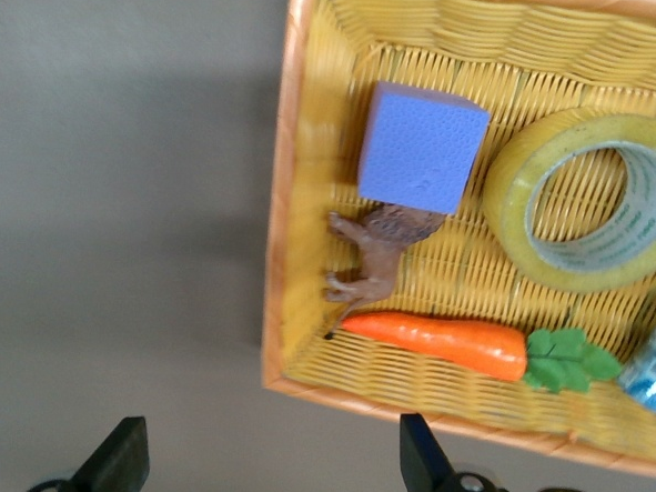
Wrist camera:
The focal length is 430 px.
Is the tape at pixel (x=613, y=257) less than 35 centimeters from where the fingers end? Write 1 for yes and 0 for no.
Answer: 1
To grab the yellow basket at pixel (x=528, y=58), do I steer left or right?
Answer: Right.
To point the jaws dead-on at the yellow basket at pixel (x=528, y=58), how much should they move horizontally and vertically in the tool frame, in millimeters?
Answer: Right: 143 millimeters, then up: 169 millimeters.
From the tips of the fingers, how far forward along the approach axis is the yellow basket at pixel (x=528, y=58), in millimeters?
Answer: Approximately 103 millimeters.
